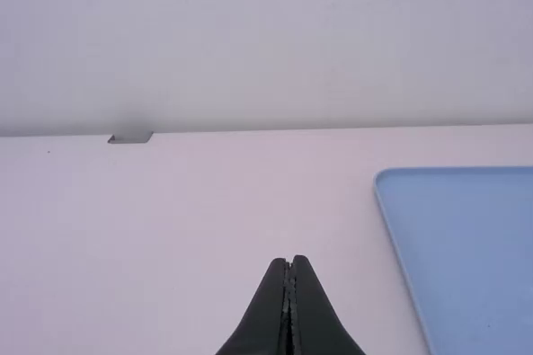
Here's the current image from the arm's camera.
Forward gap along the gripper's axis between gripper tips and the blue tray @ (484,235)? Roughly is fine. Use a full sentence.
Looking down the gripper's axis, the fingertips are behind the blue tray @ (484,235) by 22 centimeters.

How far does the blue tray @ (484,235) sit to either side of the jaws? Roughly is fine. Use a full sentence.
The lateral offset of the blue tray @ (484,235) from the gripper fingertips is 20 centimeters to the right.

